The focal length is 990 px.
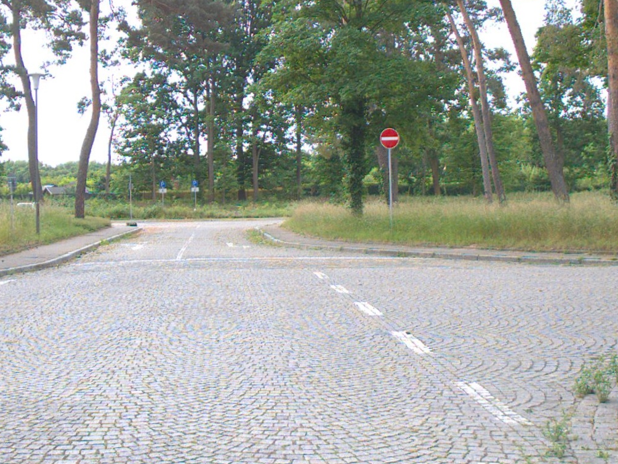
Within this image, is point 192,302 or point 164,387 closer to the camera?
point 164,387

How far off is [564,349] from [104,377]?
4471mm

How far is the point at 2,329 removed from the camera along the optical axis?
1168cm

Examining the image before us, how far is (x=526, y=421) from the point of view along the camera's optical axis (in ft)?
22.3

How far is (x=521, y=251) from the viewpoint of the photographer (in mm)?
25730

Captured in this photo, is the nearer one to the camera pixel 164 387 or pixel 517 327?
pixel 164 387

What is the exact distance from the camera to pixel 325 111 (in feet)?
108

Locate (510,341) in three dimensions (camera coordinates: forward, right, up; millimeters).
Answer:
(10425, 2058, -1060)

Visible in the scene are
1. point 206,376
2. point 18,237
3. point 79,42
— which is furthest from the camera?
point 79,42

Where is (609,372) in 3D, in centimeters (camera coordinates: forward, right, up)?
(861, 251, -112)

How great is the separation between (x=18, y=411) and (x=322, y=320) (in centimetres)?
554

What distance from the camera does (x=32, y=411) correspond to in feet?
23.0

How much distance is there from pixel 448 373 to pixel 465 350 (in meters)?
1.28

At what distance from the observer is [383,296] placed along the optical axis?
15.0m

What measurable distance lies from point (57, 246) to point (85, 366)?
23113 millimetres

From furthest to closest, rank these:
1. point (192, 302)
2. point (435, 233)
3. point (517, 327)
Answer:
point (435, 233) > point (192, 302) > point (517, 327)

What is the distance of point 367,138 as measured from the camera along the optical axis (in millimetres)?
36274

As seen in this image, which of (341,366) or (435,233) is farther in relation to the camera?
(435,233)

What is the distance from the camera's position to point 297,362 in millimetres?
9216

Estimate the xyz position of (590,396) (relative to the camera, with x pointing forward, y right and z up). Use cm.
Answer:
(778, 213, -118)

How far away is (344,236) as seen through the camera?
3249 centimetres

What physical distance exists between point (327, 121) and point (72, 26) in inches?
1002

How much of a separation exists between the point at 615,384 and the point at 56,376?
461 centimetres
